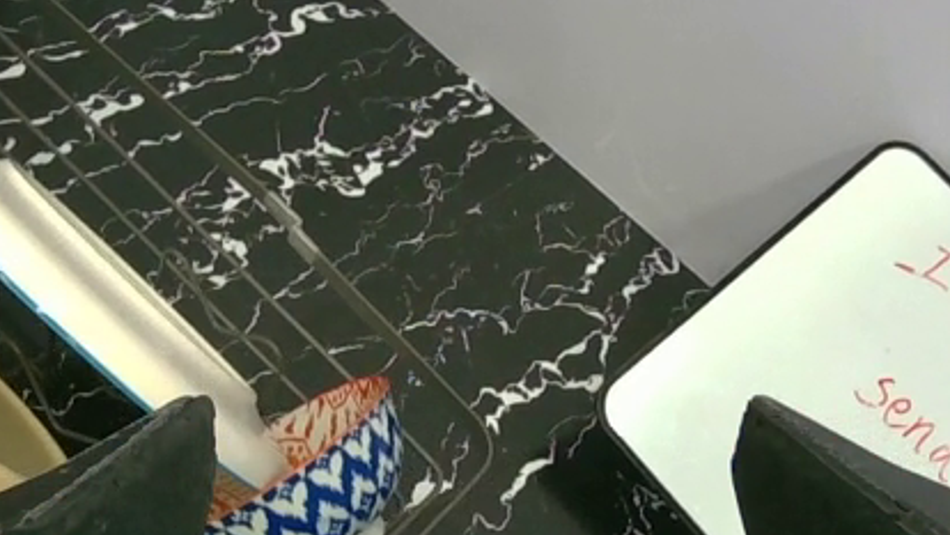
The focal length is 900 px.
What's the left-right separation from the fingertips to the white plate located at (3, 214)? (in cm)
left by 14.7

What's the depth of the white plate located at (3, 214) in this frame? (in cm) Just the number.
27.9

